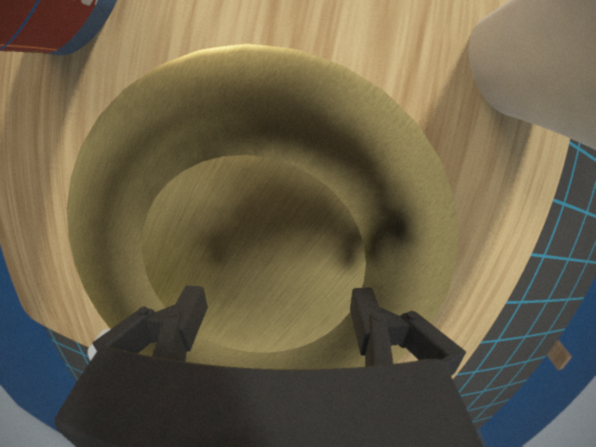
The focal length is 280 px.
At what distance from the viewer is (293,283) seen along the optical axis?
5.81 inches

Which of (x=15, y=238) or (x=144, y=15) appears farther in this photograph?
(x=15, y=238)

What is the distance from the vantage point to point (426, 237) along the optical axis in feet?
0.413

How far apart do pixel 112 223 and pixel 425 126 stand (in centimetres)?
17.0

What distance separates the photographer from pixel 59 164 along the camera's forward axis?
12.3cm

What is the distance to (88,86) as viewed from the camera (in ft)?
0.351

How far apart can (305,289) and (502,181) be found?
13.1 centimetres

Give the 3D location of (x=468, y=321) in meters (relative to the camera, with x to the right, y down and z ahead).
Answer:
(0.127, 0.073, 0.168)

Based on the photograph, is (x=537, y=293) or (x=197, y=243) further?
(x=537, y=293)

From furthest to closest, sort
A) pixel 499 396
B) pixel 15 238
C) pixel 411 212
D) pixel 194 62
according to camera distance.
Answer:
pixel 499 396
pixel 15 238
pixel 411 212
pixel 194 62

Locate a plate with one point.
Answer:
[261, 206]

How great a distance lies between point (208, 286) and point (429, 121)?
147mm

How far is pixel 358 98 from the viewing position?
0.328 feet

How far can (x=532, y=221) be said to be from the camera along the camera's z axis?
13.7 centimetres

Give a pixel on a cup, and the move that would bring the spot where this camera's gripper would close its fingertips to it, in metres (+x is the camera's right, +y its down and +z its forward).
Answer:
[537, 67], offset (0.093, -0.091, -0.071)

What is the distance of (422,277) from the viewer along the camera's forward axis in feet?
0.444

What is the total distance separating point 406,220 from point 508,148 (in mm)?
79

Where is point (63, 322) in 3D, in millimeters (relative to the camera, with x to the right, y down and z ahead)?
(-216, 91, 177)

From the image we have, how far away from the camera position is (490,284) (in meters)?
0.155
